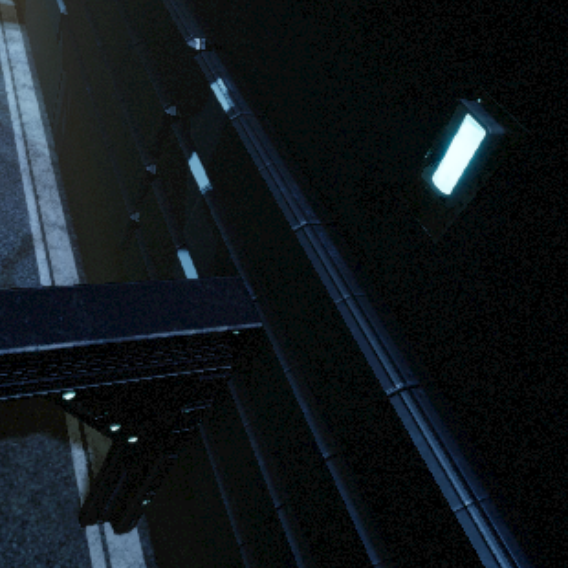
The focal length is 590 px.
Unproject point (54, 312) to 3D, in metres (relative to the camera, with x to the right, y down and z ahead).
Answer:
(-1.80, 0.21, 4.45)

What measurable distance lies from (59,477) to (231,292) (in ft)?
16.5

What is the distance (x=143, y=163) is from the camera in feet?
25.0

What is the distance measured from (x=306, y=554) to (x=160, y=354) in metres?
2.01

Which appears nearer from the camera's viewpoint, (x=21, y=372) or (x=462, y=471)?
(x=462, y=471)

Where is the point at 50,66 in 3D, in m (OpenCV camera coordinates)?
(-5.64, -5.24, 13.02)

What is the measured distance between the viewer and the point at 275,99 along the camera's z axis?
17.4 ft

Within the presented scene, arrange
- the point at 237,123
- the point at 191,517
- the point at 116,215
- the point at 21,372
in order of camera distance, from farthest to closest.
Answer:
the point at 116,215 → the point at 191,517 → the point at 237,123 → the point at 21,372

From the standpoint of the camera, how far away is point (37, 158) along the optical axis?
12443 mm

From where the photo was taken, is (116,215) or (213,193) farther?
(116,215)

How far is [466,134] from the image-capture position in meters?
3.46

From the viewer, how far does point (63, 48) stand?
436 inches

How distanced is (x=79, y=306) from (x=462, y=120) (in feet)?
10.2

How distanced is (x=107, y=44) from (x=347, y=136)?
19.5 feet

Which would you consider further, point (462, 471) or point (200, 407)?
point (200, 407)

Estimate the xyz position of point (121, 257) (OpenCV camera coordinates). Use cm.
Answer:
(-262, -45, 917)

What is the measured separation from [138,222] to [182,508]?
3790mm

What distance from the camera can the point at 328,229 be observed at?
4.92 metres

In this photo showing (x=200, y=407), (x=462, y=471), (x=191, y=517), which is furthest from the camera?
(x=191, y=517)

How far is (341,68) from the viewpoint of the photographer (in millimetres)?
4531

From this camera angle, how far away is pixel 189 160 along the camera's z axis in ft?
21.2

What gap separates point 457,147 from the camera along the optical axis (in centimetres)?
355

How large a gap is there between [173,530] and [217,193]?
4.55 m
